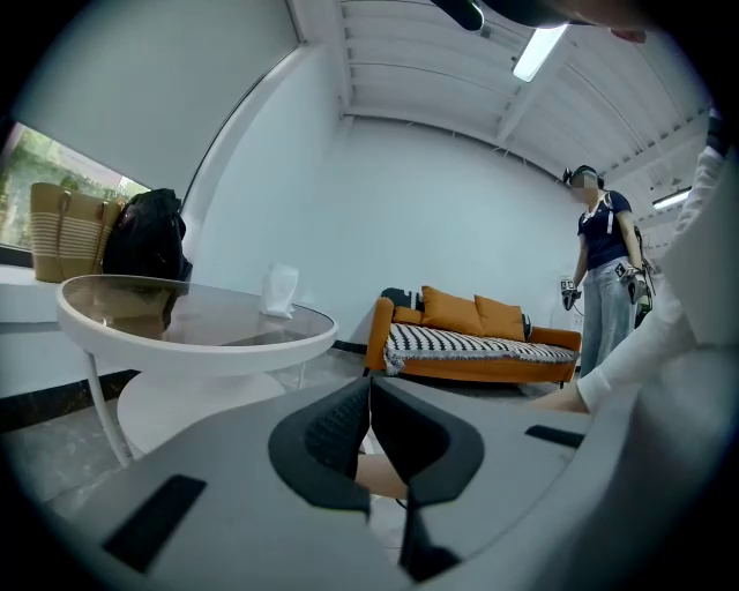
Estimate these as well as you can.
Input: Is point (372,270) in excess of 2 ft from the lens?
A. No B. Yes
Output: B.
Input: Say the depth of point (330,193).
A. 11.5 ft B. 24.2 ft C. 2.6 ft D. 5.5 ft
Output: D.
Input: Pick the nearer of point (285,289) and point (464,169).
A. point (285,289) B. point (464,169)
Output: A.
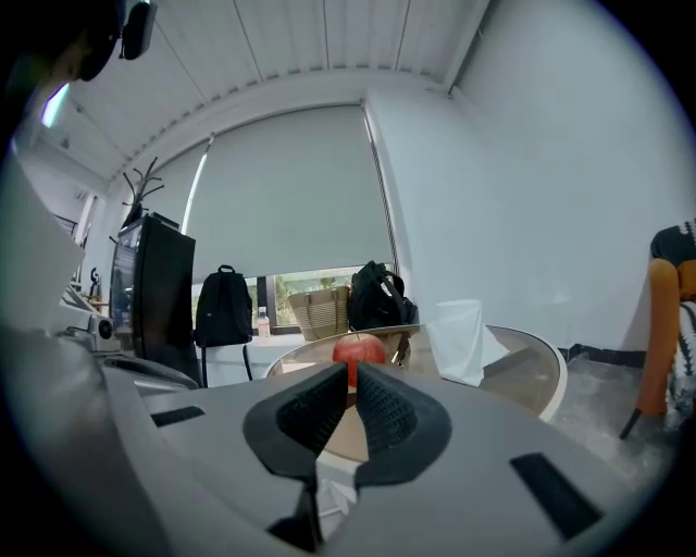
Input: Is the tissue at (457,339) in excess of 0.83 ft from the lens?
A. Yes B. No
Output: B.
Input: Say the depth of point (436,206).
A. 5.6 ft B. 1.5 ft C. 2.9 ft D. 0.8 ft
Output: C.
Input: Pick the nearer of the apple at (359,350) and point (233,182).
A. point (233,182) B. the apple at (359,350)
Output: B.
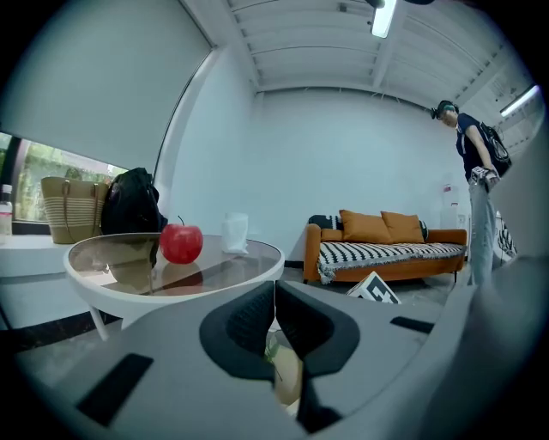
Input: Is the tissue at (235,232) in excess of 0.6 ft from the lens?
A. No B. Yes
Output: B.
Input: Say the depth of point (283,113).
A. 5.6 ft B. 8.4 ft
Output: A.
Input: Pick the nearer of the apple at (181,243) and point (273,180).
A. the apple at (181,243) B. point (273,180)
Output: A.
